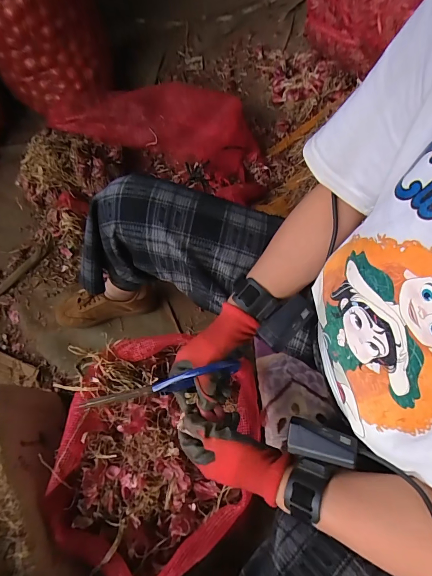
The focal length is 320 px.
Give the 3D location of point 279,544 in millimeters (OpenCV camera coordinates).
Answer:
(66, 267, 334)

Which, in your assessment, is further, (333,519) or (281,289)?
(281,289)

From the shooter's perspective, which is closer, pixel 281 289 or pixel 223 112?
pixel 281 289

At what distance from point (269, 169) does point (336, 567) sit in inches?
38.62

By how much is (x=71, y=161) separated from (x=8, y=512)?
0.877 meters

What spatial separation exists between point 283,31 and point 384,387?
6.014ft

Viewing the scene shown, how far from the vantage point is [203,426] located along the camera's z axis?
383mm

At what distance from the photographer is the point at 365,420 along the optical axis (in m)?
0.299

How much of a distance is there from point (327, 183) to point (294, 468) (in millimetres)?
305

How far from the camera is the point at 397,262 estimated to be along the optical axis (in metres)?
0.231

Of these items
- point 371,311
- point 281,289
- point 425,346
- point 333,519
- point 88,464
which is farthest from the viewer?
point 88,464

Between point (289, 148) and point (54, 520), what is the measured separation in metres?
1.119

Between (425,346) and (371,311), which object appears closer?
(425,346)

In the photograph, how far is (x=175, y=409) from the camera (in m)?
0.505

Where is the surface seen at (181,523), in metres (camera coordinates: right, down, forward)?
(-0.049, 0.333, 0.453)

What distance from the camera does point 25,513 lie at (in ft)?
1.431

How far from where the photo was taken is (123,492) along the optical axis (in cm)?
47.0

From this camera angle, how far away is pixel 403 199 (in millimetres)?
224

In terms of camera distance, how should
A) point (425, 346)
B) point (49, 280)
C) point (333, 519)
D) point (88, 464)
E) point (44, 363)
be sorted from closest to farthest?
point (425, 346)
point (333, 519)
point (88, 464)
point (44, 363)
point (49, 280)

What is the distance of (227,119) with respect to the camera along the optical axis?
44.72 inches

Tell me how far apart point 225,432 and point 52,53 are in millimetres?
1196

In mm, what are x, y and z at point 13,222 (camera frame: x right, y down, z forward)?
(-631, -205, 1001)

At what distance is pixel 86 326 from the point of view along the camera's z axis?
2.744ft
